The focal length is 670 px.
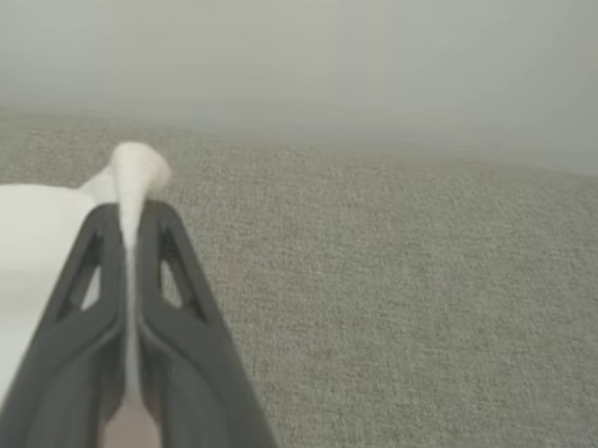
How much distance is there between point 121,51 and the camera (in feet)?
1.470

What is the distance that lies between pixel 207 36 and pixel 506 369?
11.21 inches

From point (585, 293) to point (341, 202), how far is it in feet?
0.345

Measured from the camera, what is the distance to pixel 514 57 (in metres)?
0.480

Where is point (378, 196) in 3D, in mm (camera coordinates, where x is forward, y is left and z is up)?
(328, -35, 13)

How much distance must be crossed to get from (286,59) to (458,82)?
0.120 metres

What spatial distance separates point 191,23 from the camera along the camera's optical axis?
1.437ft

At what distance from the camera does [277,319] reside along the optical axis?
256 millimetres

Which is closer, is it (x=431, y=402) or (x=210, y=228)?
(x=431, y=402)

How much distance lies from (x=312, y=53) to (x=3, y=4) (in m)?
0.215

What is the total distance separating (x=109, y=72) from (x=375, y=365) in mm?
304

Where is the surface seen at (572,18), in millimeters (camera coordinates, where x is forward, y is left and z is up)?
(461, -172, 133)

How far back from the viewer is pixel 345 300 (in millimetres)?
272

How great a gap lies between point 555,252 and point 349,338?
12.1cm

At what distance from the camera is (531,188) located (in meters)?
0.368

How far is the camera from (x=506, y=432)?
0.815ft

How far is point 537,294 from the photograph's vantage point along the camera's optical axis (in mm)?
303

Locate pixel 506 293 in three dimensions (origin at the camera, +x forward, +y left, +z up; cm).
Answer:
(29.9, -8.1, -2.7)

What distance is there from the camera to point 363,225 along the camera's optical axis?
1.012ft
